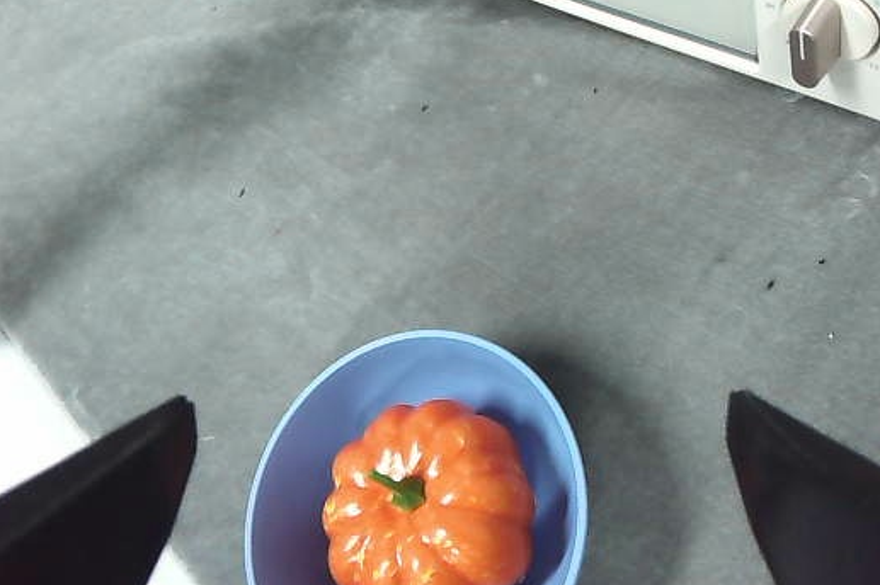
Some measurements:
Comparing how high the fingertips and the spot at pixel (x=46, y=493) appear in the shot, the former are higher.
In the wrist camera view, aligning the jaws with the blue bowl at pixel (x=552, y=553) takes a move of 4 centimetres right and 15 centimetres down.
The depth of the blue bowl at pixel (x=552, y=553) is 30 centimetres.
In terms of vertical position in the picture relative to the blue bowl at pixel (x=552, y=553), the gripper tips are further up.
